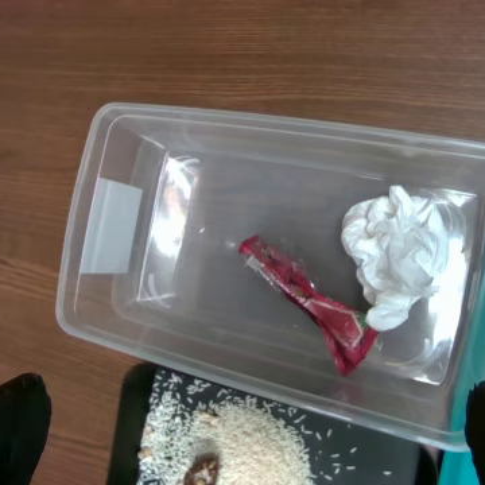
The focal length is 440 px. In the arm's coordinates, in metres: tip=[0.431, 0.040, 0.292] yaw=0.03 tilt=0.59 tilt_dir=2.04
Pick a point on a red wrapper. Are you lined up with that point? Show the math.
Red wrapper: at (349, 337)
Spot straight below the gripper: (349, 309)
Error right in the picture ≈ -0.001 m
Error up in the picture ≈ -0.022 m
Picture right, in the arm's axes = (cos(yaw), sin(yaw)) = (cos(0.03), sin(0.03)) = (1.000, 0.030)
Picture up, in the arm's axes = (-sin(yaw), cos(yaw)) = (-0.030, 1.000)
Move = error right × picture right + error up × picture up = -0.001 × (1.000, 0.030) + (-0.022) × (-0.030, 1.000) = (0.000, -0.022) m
Target = tip + move = (0.431, 0.040) + (0.000, -0.022) = (0.431, 0.018) m
Distance to move = √(0.000² + (-0.022)²) = 0.022 m
Lined up (within 0.02 m)? 0.022 ≥ 0.02, so no
